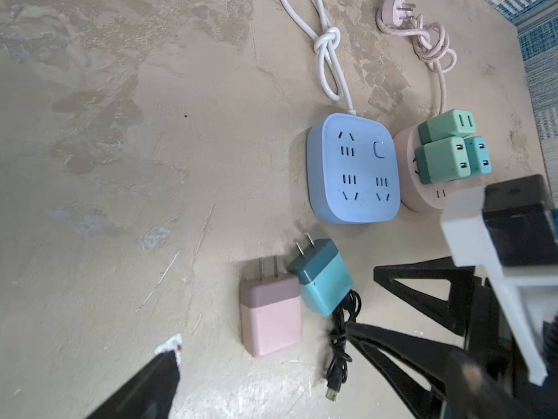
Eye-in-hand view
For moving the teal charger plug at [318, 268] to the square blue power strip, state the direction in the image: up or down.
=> up
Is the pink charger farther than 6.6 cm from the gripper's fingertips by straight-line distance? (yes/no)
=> yes
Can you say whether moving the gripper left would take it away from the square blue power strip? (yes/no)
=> yes
